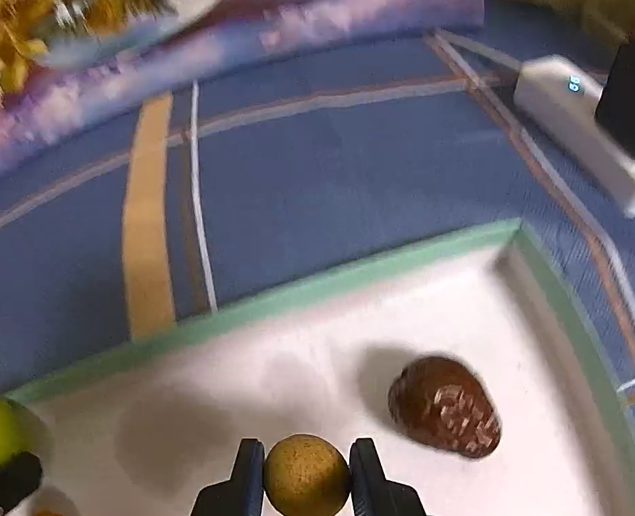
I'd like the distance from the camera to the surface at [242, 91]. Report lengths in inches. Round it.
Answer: approximately 11 in
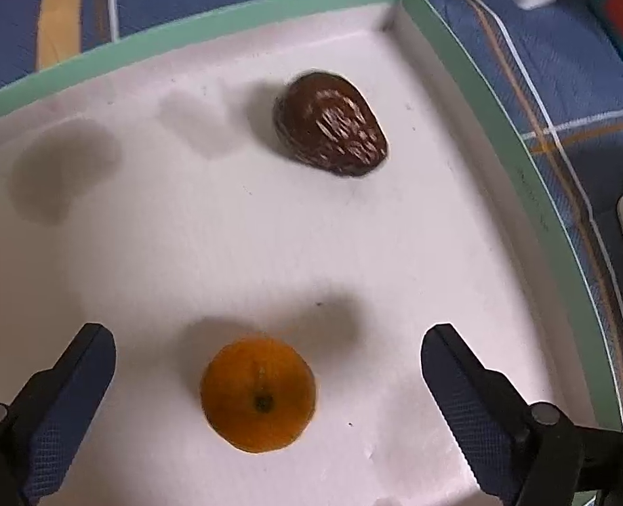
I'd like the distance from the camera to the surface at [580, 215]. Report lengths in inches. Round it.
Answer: approximately 7 in
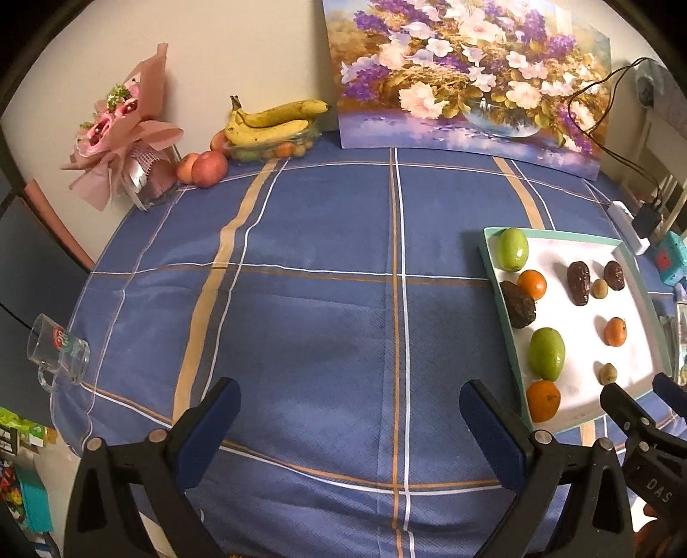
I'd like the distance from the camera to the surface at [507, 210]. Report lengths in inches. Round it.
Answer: approximately 12 in
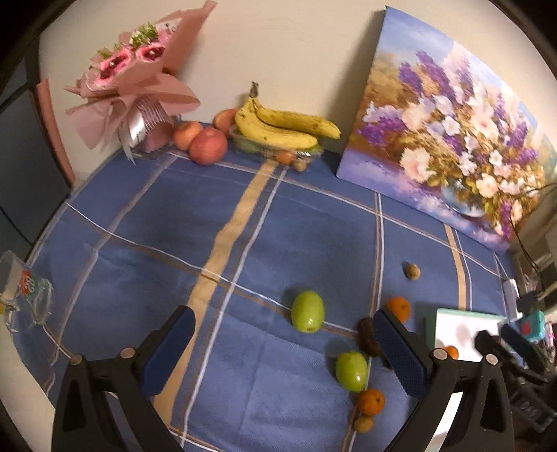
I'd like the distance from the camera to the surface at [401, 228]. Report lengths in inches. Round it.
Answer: approximately 14 in
